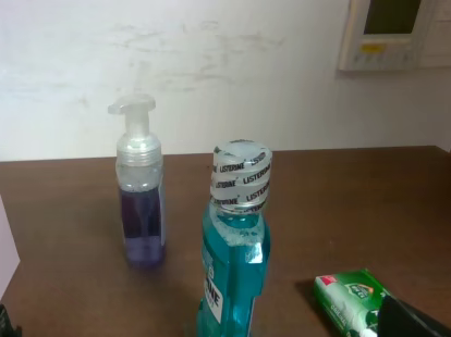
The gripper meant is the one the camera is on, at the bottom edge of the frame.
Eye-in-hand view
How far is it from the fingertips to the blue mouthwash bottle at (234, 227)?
About 10.1 cm.

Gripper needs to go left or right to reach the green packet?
From what I can see, right.

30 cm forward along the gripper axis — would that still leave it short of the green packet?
no

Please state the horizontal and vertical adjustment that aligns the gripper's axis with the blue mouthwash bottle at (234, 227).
It's 2.9 cm right and 2.4 cm down in the gripper's frame.

